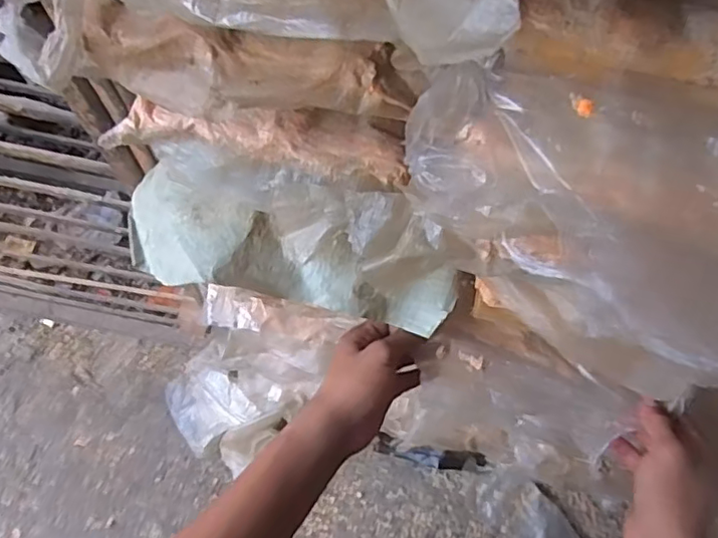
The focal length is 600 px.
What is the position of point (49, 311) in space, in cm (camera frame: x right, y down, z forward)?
(-74.3, 10.2, 143.7)

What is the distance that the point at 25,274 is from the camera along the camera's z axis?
1.454m

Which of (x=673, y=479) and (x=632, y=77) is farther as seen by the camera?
(x=673, y=479)

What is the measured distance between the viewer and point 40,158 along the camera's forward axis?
2.326 feet

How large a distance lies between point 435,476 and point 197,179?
3.601 feet

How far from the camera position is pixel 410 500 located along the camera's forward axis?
1.320m

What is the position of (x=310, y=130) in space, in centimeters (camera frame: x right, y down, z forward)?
(-3.2, -9.3, 40.2)

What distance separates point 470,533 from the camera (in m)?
1.285

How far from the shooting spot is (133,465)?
1336mm

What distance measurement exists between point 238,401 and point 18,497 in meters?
0.546

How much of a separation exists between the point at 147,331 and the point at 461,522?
83.4cm

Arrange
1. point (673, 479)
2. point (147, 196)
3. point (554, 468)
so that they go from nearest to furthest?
point (673, 479) → point (147, 196) → point (554, 468)

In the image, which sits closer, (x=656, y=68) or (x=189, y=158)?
(x=656, y=68)

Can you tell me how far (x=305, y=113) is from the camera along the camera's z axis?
15.98 inches

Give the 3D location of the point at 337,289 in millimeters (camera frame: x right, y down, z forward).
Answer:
(-16, 16, 462)

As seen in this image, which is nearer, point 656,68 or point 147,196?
point 656,68

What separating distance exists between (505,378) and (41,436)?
4.077ft

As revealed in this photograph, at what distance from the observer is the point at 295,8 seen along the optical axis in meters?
0.232

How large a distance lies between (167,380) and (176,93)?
117.1cm

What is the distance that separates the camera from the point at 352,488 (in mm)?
1344

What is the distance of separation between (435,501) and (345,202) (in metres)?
1.079

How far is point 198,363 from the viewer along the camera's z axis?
52.94 inches

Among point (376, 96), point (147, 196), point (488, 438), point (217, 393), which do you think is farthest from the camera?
point (217, 393)
